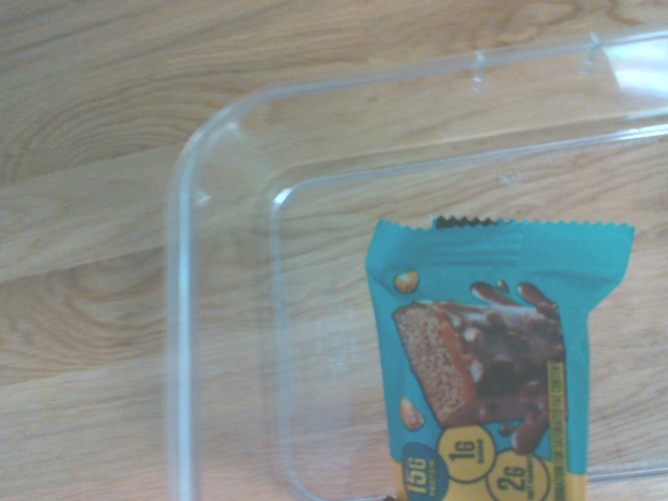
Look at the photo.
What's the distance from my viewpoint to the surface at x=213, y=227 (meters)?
0.307m from the camera.
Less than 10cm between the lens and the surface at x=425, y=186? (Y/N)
N
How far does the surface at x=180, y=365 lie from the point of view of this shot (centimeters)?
About 29.8cm.
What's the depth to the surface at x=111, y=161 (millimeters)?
That's 319mm.
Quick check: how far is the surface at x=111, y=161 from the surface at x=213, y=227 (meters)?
I'd say 0.064m.
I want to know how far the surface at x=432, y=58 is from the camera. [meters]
About 0.308m.
